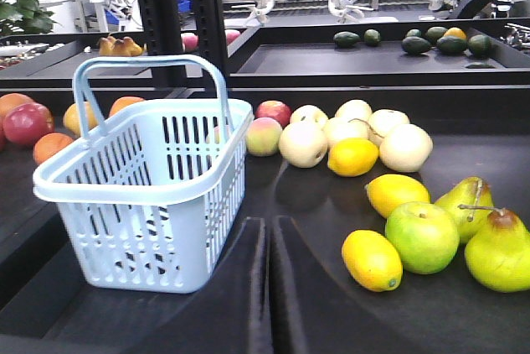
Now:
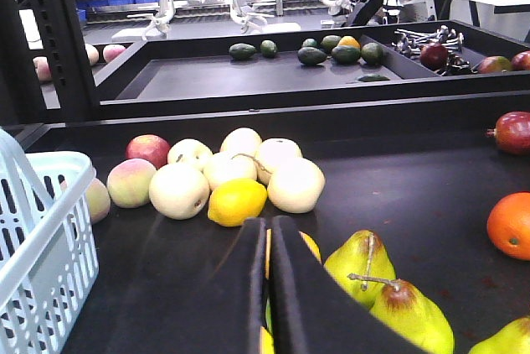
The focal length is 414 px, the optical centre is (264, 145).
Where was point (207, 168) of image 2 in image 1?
[326, 128]
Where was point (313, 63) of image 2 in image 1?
[417, 52]
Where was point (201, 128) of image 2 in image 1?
[317, 98]
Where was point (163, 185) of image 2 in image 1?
[291, 137]
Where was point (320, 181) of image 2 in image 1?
[428, 146]
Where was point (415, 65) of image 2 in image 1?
[526, 58]
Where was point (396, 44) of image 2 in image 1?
[505, 38]
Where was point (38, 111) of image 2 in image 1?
[181, 78]
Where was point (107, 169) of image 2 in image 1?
hidden
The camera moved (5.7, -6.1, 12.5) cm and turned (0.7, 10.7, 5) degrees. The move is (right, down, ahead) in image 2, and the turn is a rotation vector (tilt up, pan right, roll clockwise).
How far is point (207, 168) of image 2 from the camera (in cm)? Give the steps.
In image 1: (326, 128)
Lens distortion: small
Without the rotation = (326, 128) rotated by (-0.7, -10.7, -5) degrees = (247, 131)
Parallax in x = 247 - 207 = 40 px
Pixels from centre = 247 - 264 = -17 px
Depth = (focal length · move right - pixels from centre · move ahead) / parallax = (414 · 5.7 - (-17) · 12.5) / 40 = (2359.8 - (-212.5)) / 40 = 2572.3 / 40 = 64.3 cm
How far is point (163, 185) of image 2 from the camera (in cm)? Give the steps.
In image 1: (291, 137)
Lens distortion: small
Without the rotation = (291, 137) rotated by (-0.7, -10.7, -5) degrees = (213, 143)
Parallax in x = 213 - 163 = 50 px
Pixels from centre = 213 - 264 = -51 px
Depth = (focal length · move right - pixels from centre · move ahead) / parallax = (414 · 5.7 - (-51) · 12.5) / 50 = (2359.8 - (-637.5)) / 50 = 2997.3 / 50 = 59.9 cm
